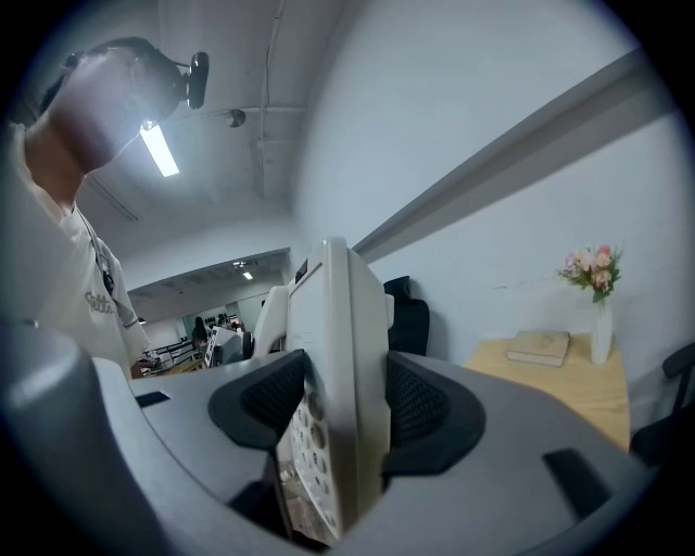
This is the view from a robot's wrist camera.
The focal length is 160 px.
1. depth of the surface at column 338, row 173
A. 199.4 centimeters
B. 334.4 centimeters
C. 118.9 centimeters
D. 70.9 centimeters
C. 118.9 centimeters
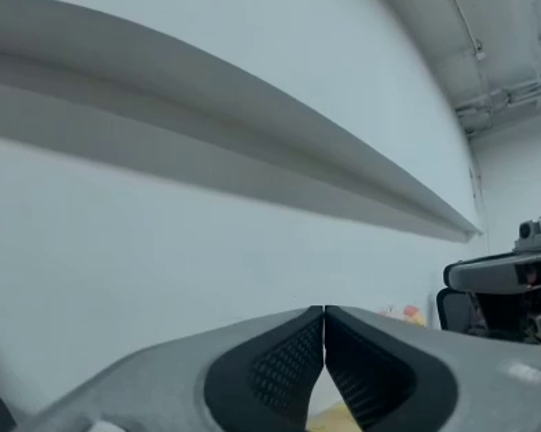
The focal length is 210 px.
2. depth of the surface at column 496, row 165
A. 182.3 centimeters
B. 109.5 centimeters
A. 182.3 centimeters
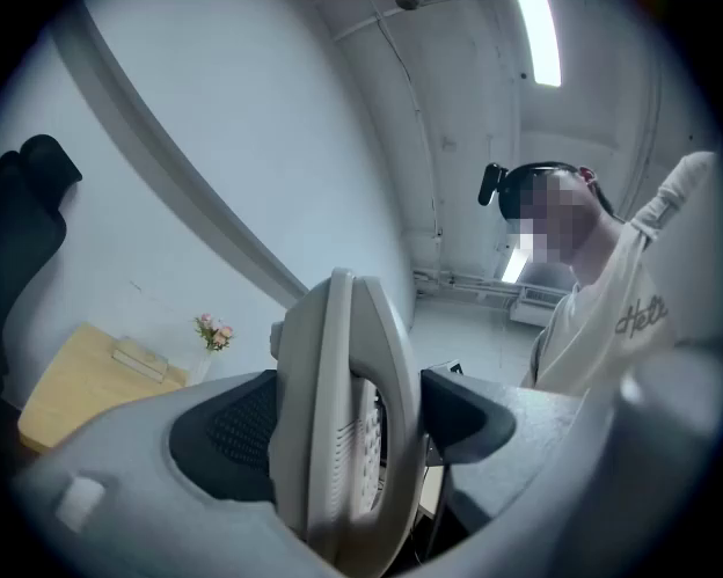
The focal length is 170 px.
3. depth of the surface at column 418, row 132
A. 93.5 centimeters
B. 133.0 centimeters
B. 133.0 centimeters
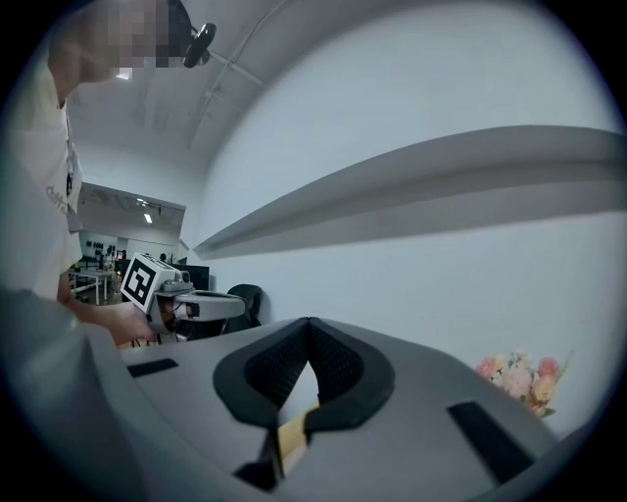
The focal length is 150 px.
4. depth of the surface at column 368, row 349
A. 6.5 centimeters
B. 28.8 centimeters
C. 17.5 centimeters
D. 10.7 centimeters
A. 6.5 centimeters
